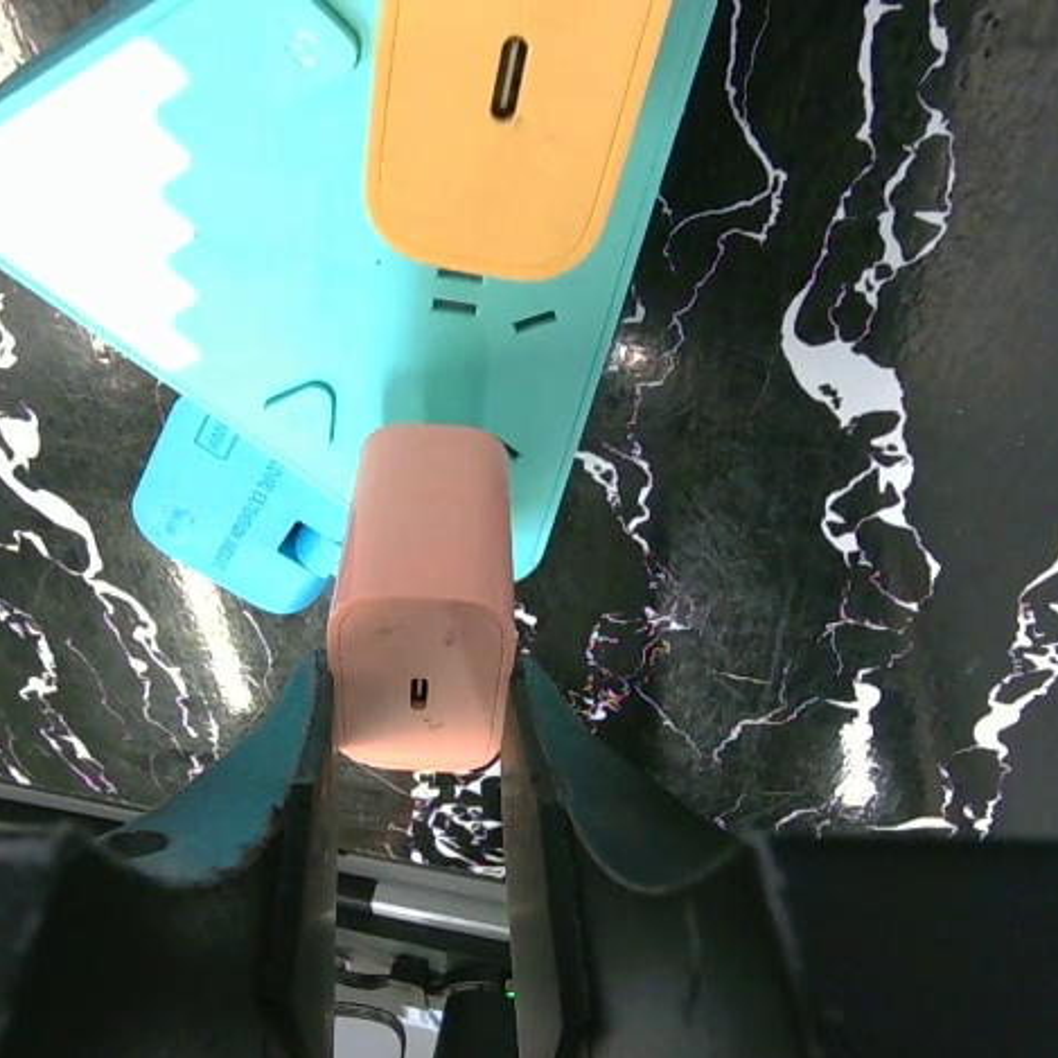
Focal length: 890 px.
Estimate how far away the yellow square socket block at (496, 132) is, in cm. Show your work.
Actual size ~ 2.7 cm
Opposite edges: (373, 123), (630, 143)
Apparent size = sqrt((630 - 373)**2 + (143 - 123)**2) = 258 px
Distance from the camera = focal length * actual size / apparent size = 890 * 2.7 / 258 = 9.3 cm
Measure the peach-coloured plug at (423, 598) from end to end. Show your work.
Actual size ~ 5.6 cm
Opposite edges: (415, 767), (433, 427)
Apparent size = sqrt((433 - 415)**2 + (767 - 427)**2) = 340 px
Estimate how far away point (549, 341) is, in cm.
15.7
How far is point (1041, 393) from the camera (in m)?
0.172
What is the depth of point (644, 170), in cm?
13.4
